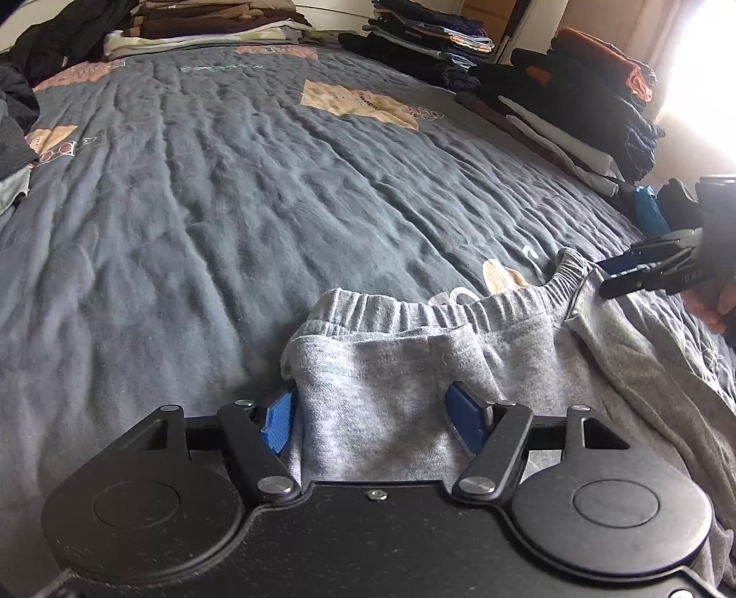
Query: Am I right that the spot at column 509, row 196 is closer to the camera than the headboard @ column 337, row 12, or not? Yes or no?
Result: yes
Query: distance camera the spot at column 566, row 313
Result: 22.2cm
Query: what is distance of the blue-grey bedspread @ column 229, row 183 to the camera
Result: 24.4cm
Query: How far away does the spot at column 232, row 153 sit from the point where this was shot?
Result: 27.9cm
Query: What's the z-distance of the spot at column 427, row 191 from the camera?
Result: 32.5cm
Query: What's the distance to the spot at column 418, row 329 from the camera position?
Result: 16.0cm
Query: how far is the headboard @ column 337, row 12 from the blue-grey bedspread @ column 229, row 183 in real life
Result: 150.5cm
Query: Camera-to-spot at column 632, row 182 range?
Result: 51.3cm
